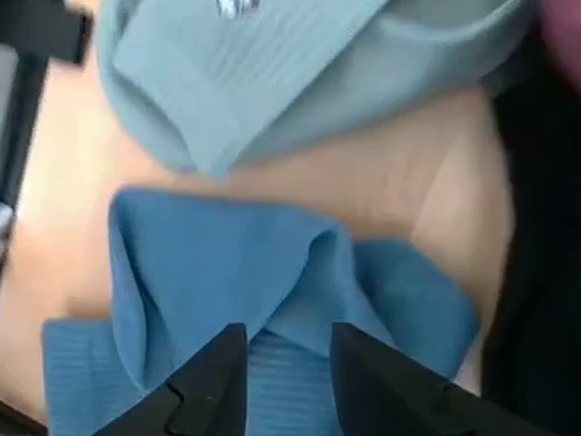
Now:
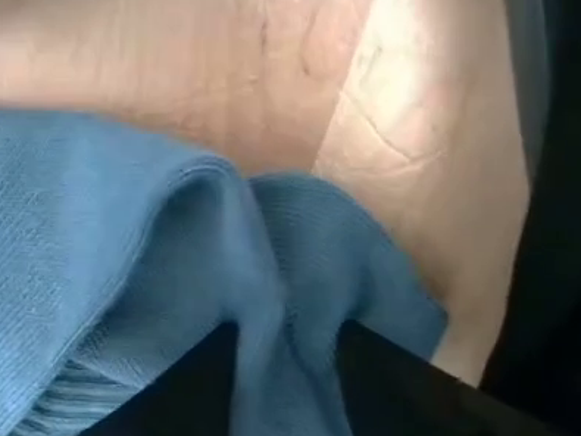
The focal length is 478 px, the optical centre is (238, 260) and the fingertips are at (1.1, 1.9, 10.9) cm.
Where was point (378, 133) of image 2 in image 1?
[442, 227]
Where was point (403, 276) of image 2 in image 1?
[454, 299]
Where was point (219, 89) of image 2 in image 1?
[361, 201]
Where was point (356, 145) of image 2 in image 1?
[430, 232]
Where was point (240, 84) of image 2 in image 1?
[371, 200]
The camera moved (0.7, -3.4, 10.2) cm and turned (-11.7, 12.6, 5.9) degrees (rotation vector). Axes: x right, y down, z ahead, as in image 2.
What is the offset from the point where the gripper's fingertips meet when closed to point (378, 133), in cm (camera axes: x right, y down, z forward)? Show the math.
In image 1: (442, 227)
Lens distortion: small
Corrected for the turn = (442, 227) rotated by (11.7, -12.6, -5.9) degrees = (323, 116)
Disparity in x = 323 - 378 = -55 px
Pixels from centre = 323 - 238 = 85 px
Depth = (focal length · move right - pixels from centre · move ahead) / disparity = (478 · 0.7 - 85 · 10.2) / (-55) = (334.6 - 867) / (-55) = -532.4 / (-55) = 9.7 cm
Right of the camera = (x - centre x) · depth / focal length = (378 - 238) · 9.7 / 478 = 2.8 cm
Down from the camera = (y - centre y) · depth / focal length = (133 - 260) · 9.7 / 478 = -2.6 cm
From the fingertips = (right, down, depth) - fingertips = (2.8, -2.6, 9.7) - (1.1, 1.9, 10.9) = (1.7, -4.5, -1.2) cm
Between the fingers? no
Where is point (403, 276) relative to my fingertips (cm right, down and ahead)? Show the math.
In image 1: (454, 299)
Lens distortion: small
Corrected for the turn = (454, 299) rotated by (11.7, -12.6, -5.9) degrees = (336, 186)
Disparity in y = 186 - 276 = -90 px
Pixels from centre = 186 - 260 = -74 px
Depth = (focal length · move down - pixels from centre · move ahead) / disparity = (478 · (-3.4) - (-74) · 10.2) / (-90) = (-1625.2 - (-754.8)) / (-90) = -870.4 / (-90) = 9.7 cm
Right of the camera = (x - centre x) · depth / focal length = (403 - 238) · 9.7 / 478 = 3.3 cm
Down from the camera = (y - centre y) · depth / focal length = (276 - 260) · 9.7 / 478 = 0.3 cm
From the fingertips = (right, down, depth) - fingertips = (3.3, 0.3, 9.7) - (1.1, 1.9, 10.9) = (2.2, -1.6, -1.2) cm
Between the fingers? no
